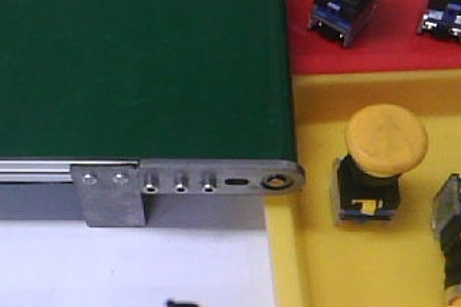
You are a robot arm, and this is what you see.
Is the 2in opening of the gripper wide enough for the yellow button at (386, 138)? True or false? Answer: true
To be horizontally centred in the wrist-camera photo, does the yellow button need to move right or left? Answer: left
